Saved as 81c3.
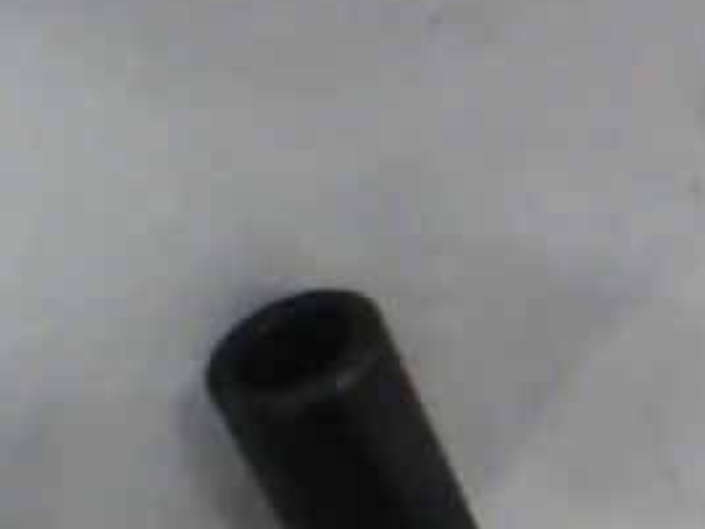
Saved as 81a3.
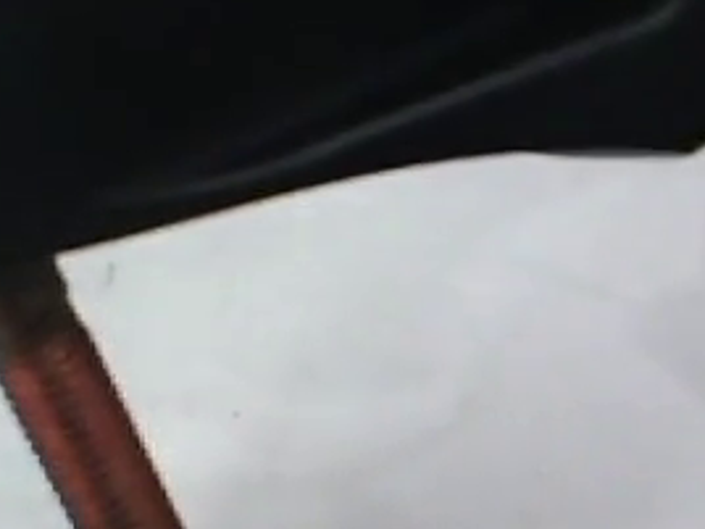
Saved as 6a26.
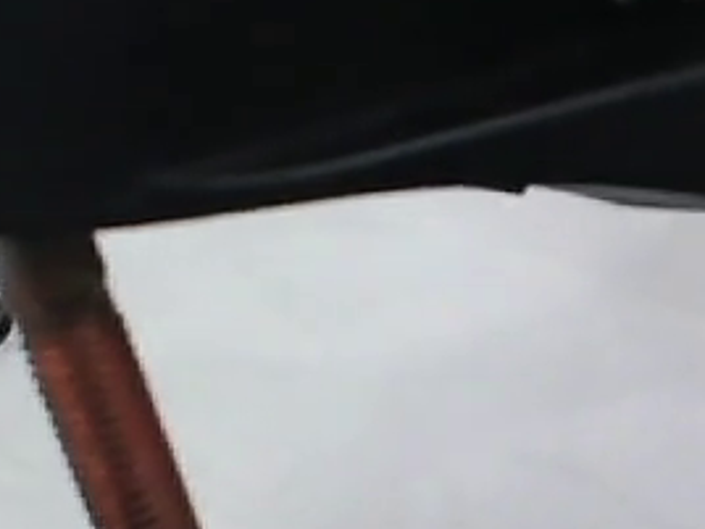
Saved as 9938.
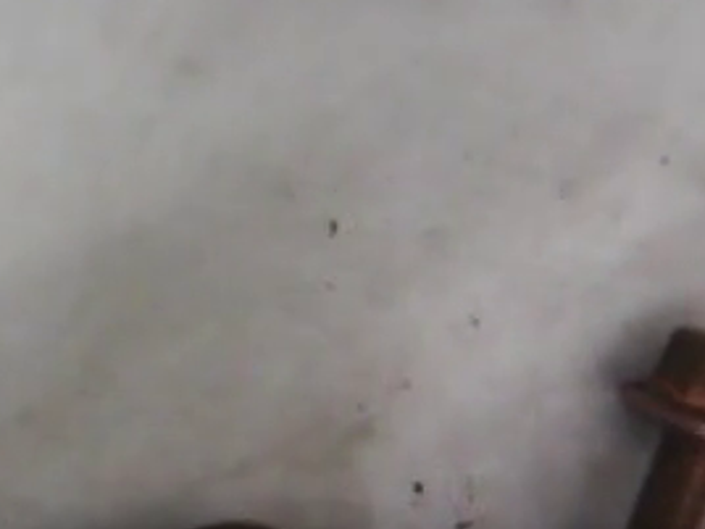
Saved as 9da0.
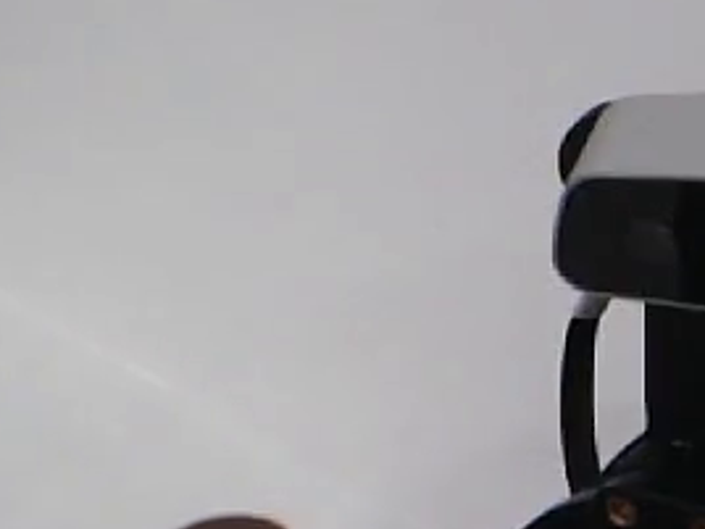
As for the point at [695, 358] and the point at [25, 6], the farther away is the point at [25, 6].
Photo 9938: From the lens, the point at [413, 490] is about eleven centimetres away.
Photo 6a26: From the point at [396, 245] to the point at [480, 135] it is fifty-six centimetres.
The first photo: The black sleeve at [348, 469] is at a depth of twelve centimetres.
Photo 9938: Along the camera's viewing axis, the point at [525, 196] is eleven centimetres out.
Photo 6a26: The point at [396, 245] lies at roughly sixty-six centimetres from the camera.
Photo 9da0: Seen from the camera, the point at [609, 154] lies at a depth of nineteen centimetres.
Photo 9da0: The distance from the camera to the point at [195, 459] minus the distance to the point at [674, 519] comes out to fifty centimetres.
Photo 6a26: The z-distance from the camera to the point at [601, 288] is sixty-eight centimetres.
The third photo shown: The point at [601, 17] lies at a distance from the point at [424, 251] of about fifty-six centimetres.
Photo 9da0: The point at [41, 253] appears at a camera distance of seventy-six centimetres.
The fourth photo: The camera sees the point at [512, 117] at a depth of eleven centimetres.
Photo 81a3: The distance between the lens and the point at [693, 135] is eleven centimetres.
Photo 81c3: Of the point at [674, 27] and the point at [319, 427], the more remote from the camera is the point at [674, 27].
